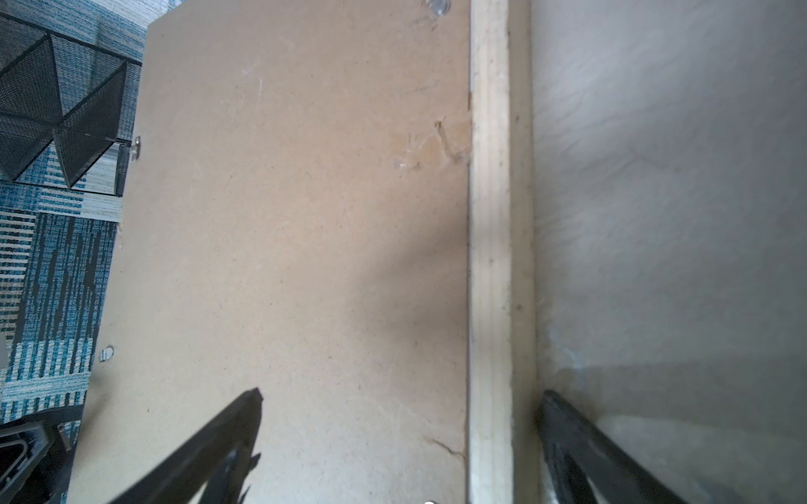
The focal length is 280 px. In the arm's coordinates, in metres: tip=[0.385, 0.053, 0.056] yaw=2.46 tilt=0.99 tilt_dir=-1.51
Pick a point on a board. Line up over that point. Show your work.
Board: pixel (284, 219)
Spot straight below the gripper: (433, 397)
Offset right in the image ≈ -0.080 m
Offset up in the image ≈ 0.078 m
Image right, in the arm's axes = (cos(yaw), sin(yaw)) = (cos(2.46), sin(2.46)) = (-0.777, 0.630)
Image up, in the arm's axes = (-sin(yaw), cos(yaw)) = (-0.630, -0.777)
Move = offset right × image right + offset up × image up = -0.080 × (-0.777, 0.630) + 0.078 × (-0.630, -0.777) = (0.013, -0.111) m
New position = tip + move = (0.385, 0.053) + (0.013, -0.111) = (0.398, -0.058) m
Length of the move = √(0.013² + (-0.111)²) = 0.112 m
Lined up to begin with (within 0.02 m)? 0.112 ≥ 0.02, so no
